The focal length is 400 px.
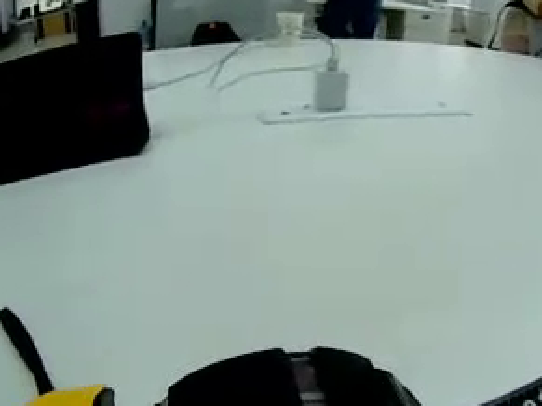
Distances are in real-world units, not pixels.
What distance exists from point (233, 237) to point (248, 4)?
0.987 metres

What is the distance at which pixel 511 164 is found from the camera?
1.243 ft

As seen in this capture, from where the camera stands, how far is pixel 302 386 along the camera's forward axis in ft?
0.291

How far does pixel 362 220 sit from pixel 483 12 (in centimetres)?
601.8

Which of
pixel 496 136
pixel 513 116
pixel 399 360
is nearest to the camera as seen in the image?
pixel 399 360

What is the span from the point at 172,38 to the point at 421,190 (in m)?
0.975

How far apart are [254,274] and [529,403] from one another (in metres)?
0.181

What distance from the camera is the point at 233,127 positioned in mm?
476

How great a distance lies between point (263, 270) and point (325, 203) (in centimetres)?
9.3

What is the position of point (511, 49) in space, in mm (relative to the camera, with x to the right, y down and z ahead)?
(894, -613, 1234)

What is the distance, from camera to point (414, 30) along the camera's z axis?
10.163 feet

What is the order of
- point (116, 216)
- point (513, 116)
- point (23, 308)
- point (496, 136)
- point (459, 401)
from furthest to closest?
point (513, 116), point (496, 136), point (116, 216), point (23, 308), point (459, 401)

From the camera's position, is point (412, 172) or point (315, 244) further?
point (412, 172)

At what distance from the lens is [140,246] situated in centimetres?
28.6

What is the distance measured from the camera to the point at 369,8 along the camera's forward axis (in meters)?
2.525

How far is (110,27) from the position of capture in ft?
14.538

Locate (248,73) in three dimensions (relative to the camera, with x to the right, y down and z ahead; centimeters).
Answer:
(-4.8, -23.7, 70.5)

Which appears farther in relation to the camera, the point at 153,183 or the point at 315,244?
the point at 153,183

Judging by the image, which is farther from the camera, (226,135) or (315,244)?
(226,135)

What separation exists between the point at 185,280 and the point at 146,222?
8.1cm

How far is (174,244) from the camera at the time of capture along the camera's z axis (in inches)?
11.26

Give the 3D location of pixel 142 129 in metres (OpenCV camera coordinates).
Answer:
(-0.144, -0.080, 0.416)

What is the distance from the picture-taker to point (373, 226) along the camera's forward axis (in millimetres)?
292
